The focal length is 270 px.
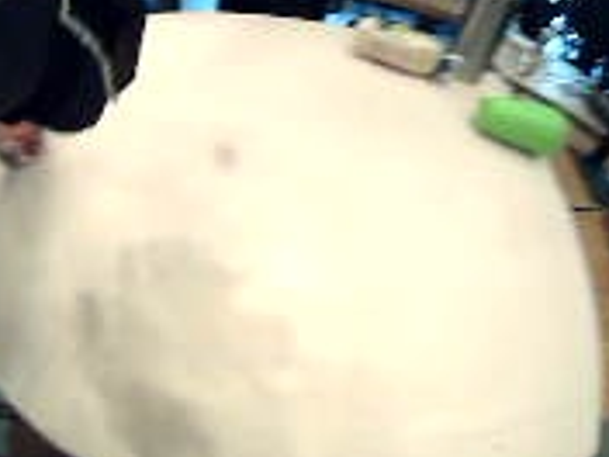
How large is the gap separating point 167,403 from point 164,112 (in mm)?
326

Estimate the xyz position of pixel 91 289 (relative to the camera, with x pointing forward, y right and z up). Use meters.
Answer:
(0.191, -0.186, -0.054)

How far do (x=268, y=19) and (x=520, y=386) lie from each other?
72.1 cm

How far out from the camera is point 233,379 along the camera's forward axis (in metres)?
0.173

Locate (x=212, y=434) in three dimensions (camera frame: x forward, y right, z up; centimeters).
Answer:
(15.2, -6.4, -14.5)

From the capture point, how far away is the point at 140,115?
11.85 inches

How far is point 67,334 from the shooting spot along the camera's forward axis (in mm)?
170

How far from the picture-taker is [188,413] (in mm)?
157

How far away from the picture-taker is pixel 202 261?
8.46 inches

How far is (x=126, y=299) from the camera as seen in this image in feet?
0.630

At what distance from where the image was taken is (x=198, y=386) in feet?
0.551

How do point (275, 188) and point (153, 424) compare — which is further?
point (275, 188)

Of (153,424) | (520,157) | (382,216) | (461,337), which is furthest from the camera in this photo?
(520,157)

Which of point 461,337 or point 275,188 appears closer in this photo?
point 461,337

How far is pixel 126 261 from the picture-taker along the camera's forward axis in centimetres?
20.8

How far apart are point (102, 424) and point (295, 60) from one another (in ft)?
1.655

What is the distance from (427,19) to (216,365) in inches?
42.38

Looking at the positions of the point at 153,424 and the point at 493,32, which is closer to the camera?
the point at 153,424

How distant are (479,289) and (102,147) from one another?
443 millimetres

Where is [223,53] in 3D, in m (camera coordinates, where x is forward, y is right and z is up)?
(0.387, -0.137, 0.294)

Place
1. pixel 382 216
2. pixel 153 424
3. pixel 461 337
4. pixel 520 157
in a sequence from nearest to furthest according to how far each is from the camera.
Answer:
pixel 153 424, pixel 461 337, pixel 382 216, pixel 520 157

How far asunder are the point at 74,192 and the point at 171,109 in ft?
0.526

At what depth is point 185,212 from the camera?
0.774 ft
